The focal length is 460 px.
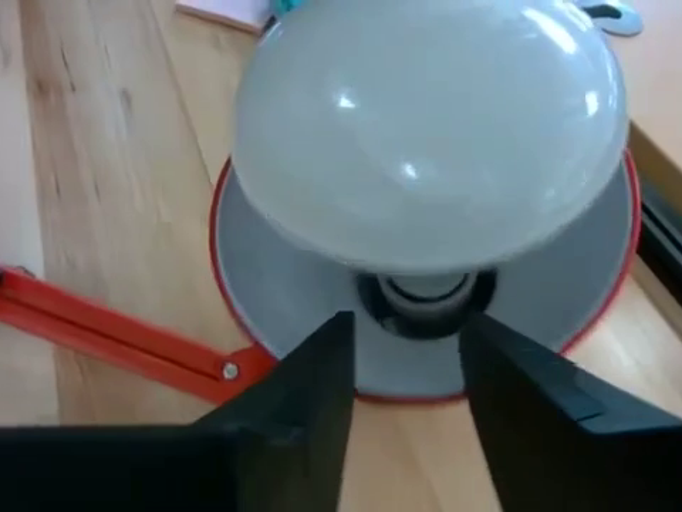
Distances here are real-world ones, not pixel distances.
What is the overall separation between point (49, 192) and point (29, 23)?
17.8 centimetres

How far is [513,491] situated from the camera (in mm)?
76

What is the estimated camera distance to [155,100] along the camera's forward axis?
329 mm

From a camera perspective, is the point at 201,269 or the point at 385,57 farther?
the point at 201,269

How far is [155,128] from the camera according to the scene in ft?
1.03

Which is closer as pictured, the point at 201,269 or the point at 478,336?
the point at 478,336

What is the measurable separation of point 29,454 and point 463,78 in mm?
96

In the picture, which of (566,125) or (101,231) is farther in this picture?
(101,231)

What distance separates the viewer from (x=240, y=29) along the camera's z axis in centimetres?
38.9

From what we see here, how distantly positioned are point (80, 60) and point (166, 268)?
0.20m

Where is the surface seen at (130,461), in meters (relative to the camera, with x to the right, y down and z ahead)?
(-0.015, 0.015, 0.035)

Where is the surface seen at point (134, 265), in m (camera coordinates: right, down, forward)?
(-0.109, 0.005, 0.254)

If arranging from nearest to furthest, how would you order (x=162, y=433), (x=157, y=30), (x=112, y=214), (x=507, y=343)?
(x=162, y=433) → (x=507, y=343) → (x=112, y=214) → (x=157, y=30)

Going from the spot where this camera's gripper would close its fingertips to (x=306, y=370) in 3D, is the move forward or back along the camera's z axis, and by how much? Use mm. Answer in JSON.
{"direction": "back", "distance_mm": 34}

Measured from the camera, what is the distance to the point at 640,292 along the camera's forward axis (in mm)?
272

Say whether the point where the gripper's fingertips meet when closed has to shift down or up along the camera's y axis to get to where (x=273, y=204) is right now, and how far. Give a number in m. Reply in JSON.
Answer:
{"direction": "up", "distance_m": 0.030}

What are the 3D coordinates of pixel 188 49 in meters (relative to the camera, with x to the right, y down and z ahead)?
(-0.118, -0.161, 0.367)

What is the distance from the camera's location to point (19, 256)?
0.825 feet

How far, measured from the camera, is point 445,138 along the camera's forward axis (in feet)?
0.31

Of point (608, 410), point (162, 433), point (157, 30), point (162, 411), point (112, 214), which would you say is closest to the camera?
point (162, 433)

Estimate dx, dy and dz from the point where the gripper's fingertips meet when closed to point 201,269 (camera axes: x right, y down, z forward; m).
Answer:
(-0.095, -0.011, 0.148)

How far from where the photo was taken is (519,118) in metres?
0.10

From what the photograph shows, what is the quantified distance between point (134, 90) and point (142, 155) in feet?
0.22

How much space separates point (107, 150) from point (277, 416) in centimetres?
28.8

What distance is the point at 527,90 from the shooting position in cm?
9.6

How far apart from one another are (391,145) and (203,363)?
155 millimetres

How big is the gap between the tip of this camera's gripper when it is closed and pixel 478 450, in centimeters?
13.5
